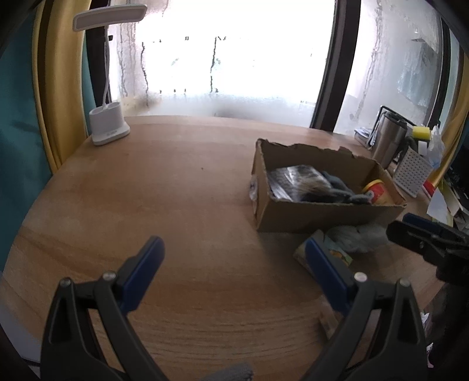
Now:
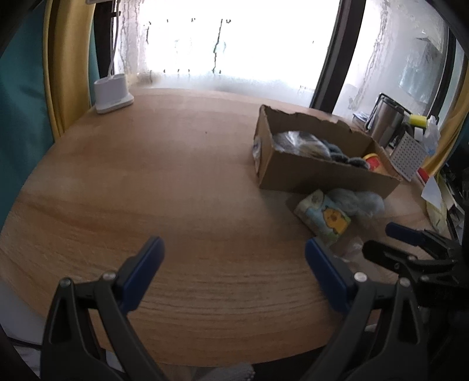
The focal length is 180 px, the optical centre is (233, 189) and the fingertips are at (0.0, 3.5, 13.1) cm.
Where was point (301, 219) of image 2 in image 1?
[300, 263]
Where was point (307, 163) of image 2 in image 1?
[306, 208]
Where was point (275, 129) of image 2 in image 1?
[273, 166]
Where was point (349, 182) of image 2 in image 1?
[351, 218]
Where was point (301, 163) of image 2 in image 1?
[299, 209]
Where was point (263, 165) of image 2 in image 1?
[260, 209]
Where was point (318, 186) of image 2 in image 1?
[318, 226]
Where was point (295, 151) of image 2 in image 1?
[294, 190]
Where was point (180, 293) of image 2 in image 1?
[178, 341]
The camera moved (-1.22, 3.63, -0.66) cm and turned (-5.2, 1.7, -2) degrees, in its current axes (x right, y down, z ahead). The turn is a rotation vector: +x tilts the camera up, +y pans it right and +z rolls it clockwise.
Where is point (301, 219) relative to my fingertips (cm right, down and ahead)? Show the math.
Same point in image 1: (300, 263)
Lens distortion: too large to triangulate
Estimated depth: about 20.7 cm
Right of the camera: about 8.4 cm
Down from the camera: about 3.6 cm
Offset = (right, down, depth) - fingertips = (8.4, 3.6, 20.7) - (0.0, 3.5, 13.1) = (8.4, 0.1, 7.6) cm
Is that point where the fingertips would close? no
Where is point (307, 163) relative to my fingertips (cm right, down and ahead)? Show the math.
Same point in image 1: (306, 208)
Lens distortion: too large to triangulate
Estimated depth: about 19.1 cm
Right of the camera: about 8.5 cm
Down from the camera: about -3.0 cm
Offset = (right, down, depth) - fingertips = (8.5, -3.0, 19.1) - (0.0, 3.5, 13.1) = (8.5, -6.5, 6.0) cm
Is that point where the fingertips would close? no
